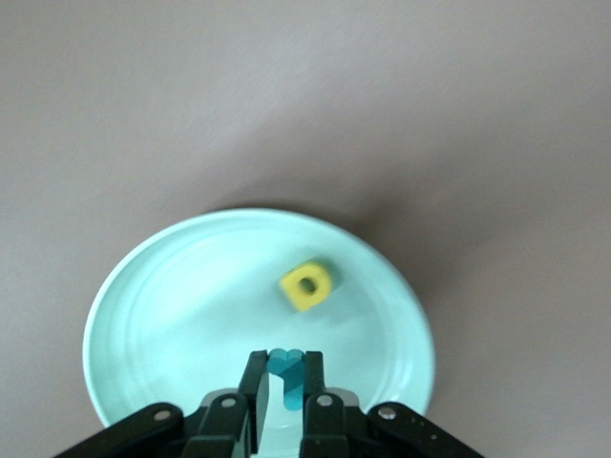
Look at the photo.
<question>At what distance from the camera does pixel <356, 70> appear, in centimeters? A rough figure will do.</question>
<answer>19cm</answer>
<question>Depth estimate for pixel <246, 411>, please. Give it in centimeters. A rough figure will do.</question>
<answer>12cm</answer>
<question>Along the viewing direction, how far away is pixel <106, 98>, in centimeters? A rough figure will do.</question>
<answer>19cm</answer>
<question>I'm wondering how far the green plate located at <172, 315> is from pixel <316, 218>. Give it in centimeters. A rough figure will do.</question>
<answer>10cm</answer>
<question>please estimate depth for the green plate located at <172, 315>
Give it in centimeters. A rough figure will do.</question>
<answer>22cm</answer>
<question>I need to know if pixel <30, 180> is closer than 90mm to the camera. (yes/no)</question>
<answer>no</answer>
